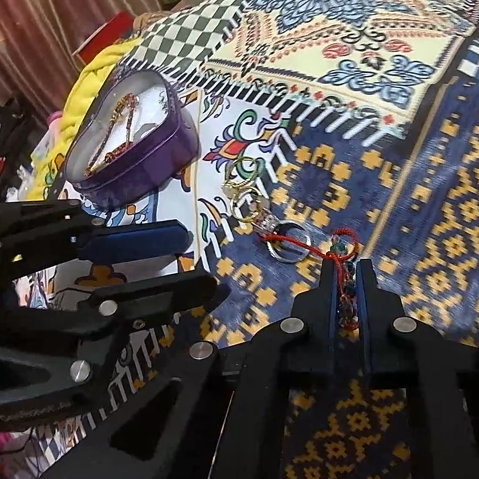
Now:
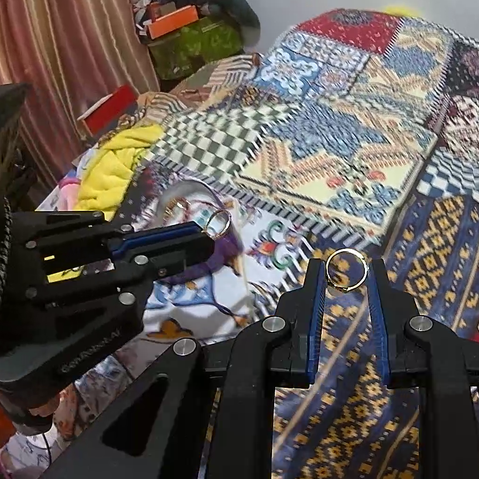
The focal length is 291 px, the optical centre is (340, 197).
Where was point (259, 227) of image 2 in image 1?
[225, 121]
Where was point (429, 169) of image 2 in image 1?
[473, 48]
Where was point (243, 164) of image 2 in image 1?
[215, 47]
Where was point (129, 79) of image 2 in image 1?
[128, 7]
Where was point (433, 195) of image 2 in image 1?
out of view
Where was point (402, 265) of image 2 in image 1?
[440, 177]
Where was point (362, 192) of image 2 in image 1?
[376, 65]
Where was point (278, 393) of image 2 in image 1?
hidden
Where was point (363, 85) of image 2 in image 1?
out of view
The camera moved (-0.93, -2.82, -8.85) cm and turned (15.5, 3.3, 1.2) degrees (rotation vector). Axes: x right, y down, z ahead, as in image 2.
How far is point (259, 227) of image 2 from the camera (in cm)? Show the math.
In image 1: (225, 121)
Lens distortion: too large to triangulate
Depth by eye ≈ 26.3 cm
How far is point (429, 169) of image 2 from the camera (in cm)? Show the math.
In image 1: (473, 48)
Lens distortion: too large to triangulate
Depth by eye ≈ 28.3 cm
